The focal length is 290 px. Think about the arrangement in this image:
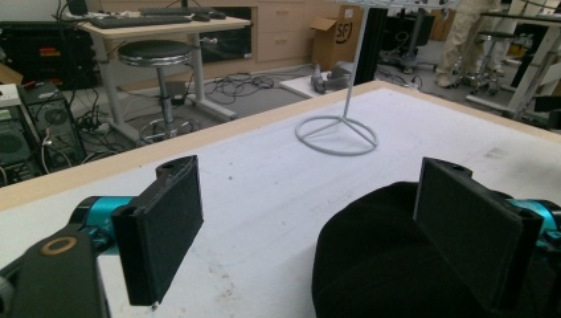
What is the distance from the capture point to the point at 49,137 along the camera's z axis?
127.9 cm

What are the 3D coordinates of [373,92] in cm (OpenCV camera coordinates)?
(24.5, -17.1, 74.1)

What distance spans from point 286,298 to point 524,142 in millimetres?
568

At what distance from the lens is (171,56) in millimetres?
1234

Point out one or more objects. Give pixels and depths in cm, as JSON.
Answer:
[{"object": "cap", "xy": [384, 264], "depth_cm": 17.7}]

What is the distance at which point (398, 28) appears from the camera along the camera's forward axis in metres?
3.46

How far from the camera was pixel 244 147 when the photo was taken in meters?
0.43

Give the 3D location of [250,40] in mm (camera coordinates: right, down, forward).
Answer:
(-263, -1090, 2647)

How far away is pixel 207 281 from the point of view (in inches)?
9.20

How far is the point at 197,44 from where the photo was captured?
5.893 ft

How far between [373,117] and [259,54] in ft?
7.79

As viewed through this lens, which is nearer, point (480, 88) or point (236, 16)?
point (236, 16)

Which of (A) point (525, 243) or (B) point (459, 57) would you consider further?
(B) point (459, 57)

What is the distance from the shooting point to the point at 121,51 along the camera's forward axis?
1206 millimetres

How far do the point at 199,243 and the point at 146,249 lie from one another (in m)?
0.21

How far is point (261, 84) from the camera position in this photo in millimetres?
2581

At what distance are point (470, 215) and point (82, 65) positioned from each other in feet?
8.61

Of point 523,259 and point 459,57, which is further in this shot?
point 459,57
